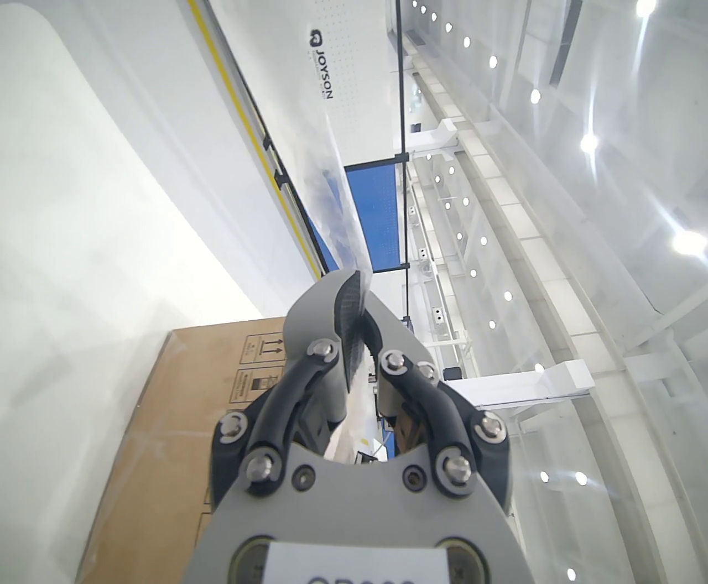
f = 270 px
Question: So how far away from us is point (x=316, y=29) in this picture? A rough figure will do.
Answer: About 1.54 meters

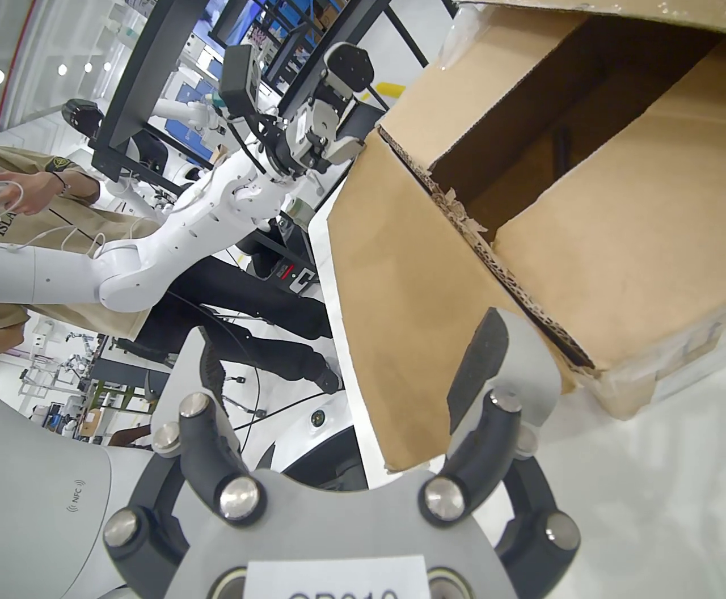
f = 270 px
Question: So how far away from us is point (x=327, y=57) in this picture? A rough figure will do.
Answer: About 0.30 meters

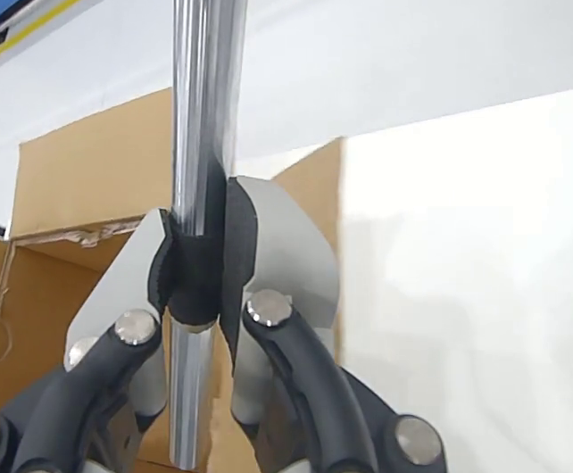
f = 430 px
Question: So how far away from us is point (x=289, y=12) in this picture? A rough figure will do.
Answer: About 1.46 meters

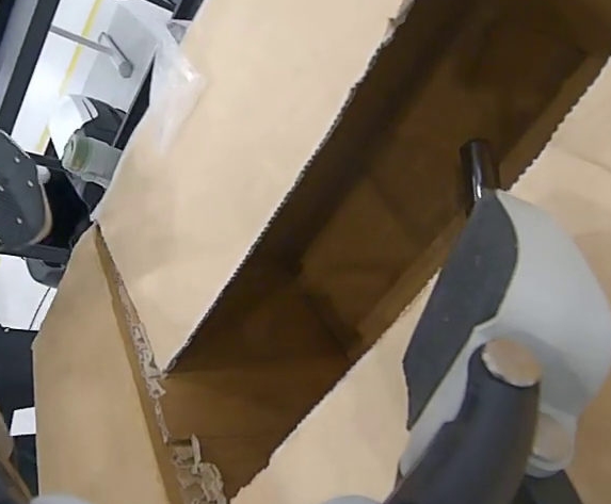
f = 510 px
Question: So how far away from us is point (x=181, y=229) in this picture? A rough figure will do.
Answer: About 0.24 meters

